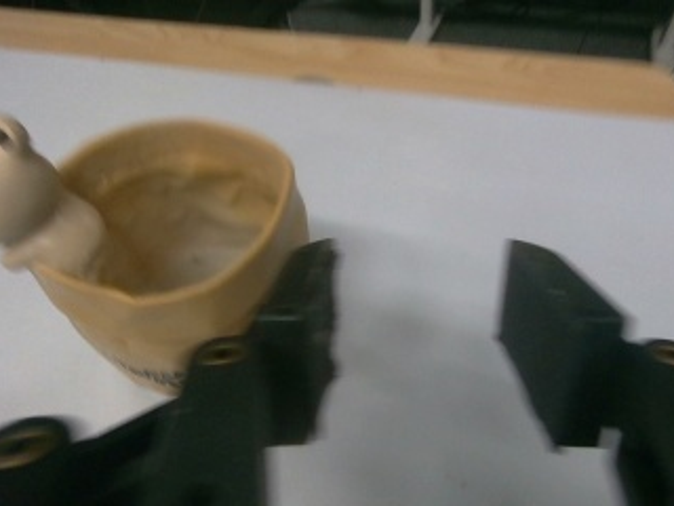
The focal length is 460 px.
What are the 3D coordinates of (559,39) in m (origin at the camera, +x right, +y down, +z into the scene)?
(0.741, -0.714, 1.462)

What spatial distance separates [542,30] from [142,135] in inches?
67.82

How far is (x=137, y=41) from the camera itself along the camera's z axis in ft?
1.340

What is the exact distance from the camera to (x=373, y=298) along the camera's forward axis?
19.1 centimetres

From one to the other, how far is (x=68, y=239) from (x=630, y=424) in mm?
127

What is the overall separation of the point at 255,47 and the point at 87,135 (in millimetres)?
156

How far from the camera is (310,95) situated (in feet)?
0.955

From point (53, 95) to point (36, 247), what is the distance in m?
0.263

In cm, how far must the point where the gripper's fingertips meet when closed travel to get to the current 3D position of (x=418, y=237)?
9.9

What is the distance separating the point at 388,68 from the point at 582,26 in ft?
5.103

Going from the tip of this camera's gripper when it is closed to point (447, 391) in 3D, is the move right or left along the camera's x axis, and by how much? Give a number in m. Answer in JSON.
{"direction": "right", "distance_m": 0.022}

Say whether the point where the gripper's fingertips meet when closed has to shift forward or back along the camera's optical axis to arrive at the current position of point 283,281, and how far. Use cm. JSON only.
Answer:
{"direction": "back", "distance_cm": 2.5}

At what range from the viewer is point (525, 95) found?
29.1 centimetres

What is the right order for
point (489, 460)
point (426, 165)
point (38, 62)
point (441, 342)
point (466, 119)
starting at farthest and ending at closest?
point (38, 62)
point (466, 119)
point (426, 165)
point (441, 342)
point (489, 460)

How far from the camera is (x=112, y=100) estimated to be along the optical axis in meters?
0.314

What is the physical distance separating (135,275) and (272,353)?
0.128 meters

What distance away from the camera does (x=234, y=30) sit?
0.403 metres

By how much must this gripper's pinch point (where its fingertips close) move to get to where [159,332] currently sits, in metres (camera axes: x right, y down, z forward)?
(-0.062, 0.013, 0.007)

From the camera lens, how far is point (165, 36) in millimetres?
409

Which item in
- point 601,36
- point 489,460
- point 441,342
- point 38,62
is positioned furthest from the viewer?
point 601,36

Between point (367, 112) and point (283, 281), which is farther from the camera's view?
point (367, 112)

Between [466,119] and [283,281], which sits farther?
[466,119]

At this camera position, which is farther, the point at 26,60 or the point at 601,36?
the point at 601,36

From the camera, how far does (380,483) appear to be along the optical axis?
0.480ft

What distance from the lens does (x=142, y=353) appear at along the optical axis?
129 mm

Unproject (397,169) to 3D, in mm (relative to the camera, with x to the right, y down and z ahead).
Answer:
(32, -44, 238)

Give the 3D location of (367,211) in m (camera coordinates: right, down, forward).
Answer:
(0.015, -0.020, 0.222)
